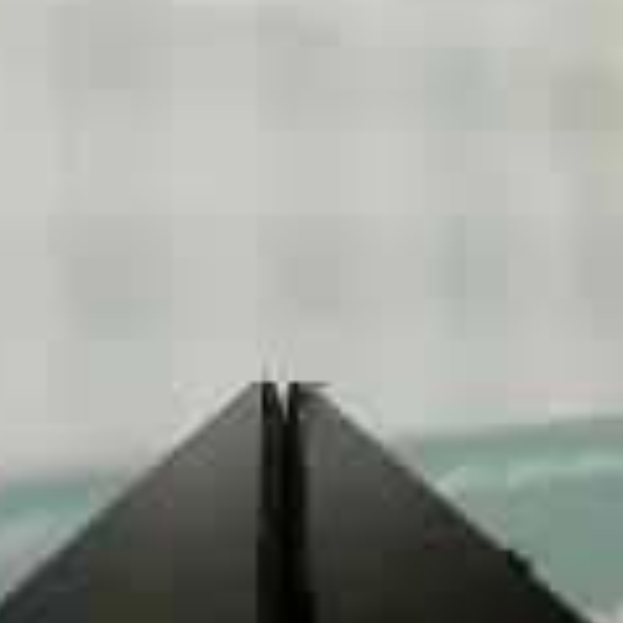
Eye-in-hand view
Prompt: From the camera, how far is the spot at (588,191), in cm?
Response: 55.1 centimeters.

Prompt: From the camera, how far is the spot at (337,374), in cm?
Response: 46.5 centimeters.

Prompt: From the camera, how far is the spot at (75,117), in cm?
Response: 42.2 centimeters.

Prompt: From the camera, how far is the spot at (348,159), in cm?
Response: 48.2 centimeters.

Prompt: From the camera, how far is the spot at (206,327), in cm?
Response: 43.9 centimeters.

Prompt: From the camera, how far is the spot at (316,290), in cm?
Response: 46.6 centimeters.

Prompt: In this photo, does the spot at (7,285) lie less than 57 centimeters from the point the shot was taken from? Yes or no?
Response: Yes.

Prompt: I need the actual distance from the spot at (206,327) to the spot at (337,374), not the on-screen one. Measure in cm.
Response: 5.6 centimeters.

